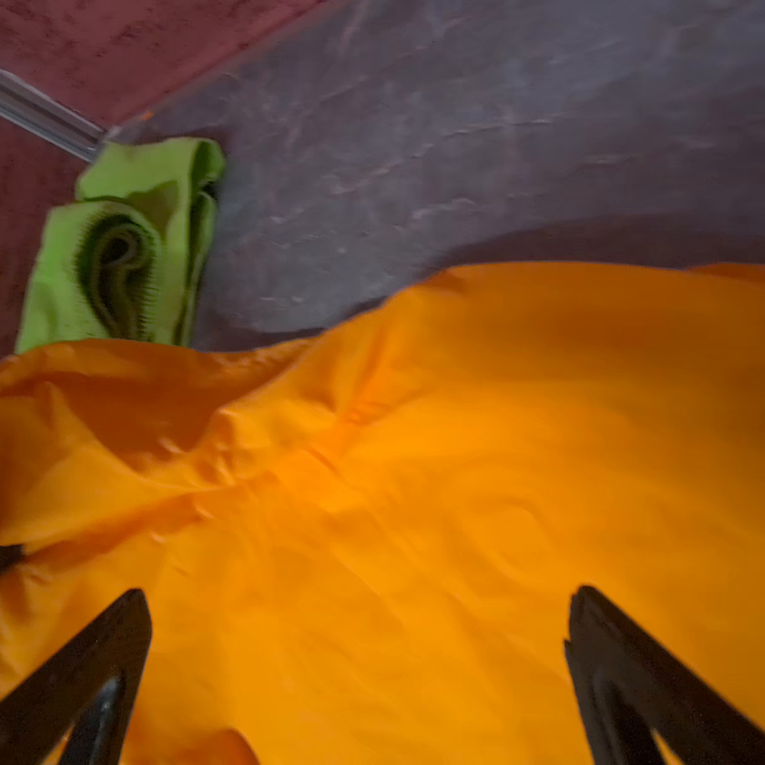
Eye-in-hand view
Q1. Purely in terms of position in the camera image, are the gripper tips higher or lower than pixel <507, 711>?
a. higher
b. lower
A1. a

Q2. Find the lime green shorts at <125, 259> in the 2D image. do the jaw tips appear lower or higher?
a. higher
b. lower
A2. b

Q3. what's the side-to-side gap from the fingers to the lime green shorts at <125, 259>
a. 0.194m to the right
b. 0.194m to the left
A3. b

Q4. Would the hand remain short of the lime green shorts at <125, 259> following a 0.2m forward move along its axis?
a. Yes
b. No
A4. a

